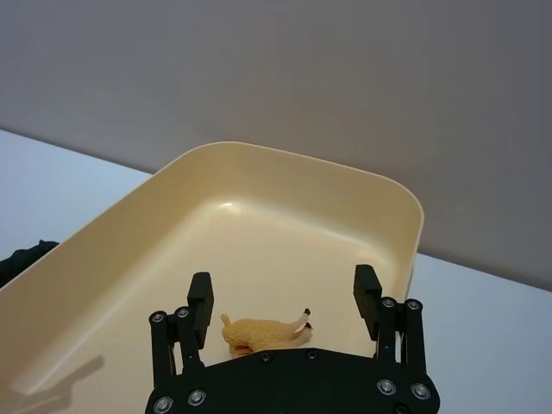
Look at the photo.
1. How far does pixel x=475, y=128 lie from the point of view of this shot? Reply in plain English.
Measured from the camera, pixel x=475, y=128 is 24.7 cm away.
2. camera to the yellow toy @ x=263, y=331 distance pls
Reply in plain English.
In camera coordinates, the yellow toy @ x=263, y=331 has a depth of 24.2 cm.
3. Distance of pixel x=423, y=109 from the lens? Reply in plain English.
The estimated depth of pixel x=423, y=109 from the camera is 25.5 cm.
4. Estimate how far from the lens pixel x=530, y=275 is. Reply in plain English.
Pixel x=530, y=275 lies at roughly 30.4 cm from the camera.
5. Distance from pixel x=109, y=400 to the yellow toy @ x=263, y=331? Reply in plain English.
The straight-line distance between the yellow toy @ x=263, y=331 and pixel x=109, y=400 is 12.9 cm.
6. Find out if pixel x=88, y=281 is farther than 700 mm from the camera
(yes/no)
No.
